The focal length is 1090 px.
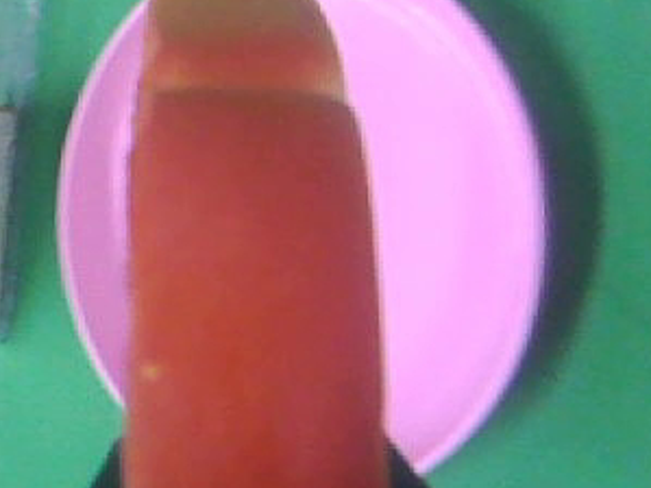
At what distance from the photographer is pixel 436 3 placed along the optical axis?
370mm

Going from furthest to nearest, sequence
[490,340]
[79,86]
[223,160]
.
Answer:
[79,86] → [490,340] → [223,160]

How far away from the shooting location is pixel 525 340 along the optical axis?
14.86 inches

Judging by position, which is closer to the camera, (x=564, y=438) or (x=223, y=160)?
(x=223, y=160)

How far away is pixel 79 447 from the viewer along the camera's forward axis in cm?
48.0

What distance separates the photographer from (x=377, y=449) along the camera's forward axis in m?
0.08

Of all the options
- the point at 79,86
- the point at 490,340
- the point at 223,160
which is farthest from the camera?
the point at 79,86

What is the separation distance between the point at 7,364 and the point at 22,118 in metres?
0.12

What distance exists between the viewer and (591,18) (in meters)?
0.37

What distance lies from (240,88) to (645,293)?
0.30 meters

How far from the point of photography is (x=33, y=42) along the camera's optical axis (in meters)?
0.50

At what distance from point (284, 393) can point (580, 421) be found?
0.31 m

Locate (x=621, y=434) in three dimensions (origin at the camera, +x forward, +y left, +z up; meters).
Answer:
(0.363, -0.094, -0.061)

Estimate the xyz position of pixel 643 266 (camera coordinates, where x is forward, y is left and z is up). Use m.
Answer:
(0.361, -0.101, -0.007)

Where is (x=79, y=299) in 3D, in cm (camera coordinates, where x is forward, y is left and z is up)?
(43.4, 10.0, -2.3)

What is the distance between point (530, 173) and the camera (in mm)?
345

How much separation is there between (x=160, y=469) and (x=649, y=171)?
31.1 centimetres

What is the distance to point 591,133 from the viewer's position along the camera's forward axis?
370 millimetres

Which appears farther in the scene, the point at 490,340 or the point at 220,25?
the point at 490,340

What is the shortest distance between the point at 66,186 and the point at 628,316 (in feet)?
0.73

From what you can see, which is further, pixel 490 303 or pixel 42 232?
pixel 42 232

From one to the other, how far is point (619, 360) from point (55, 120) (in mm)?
271

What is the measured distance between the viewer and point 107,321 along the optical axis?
43.5 cm
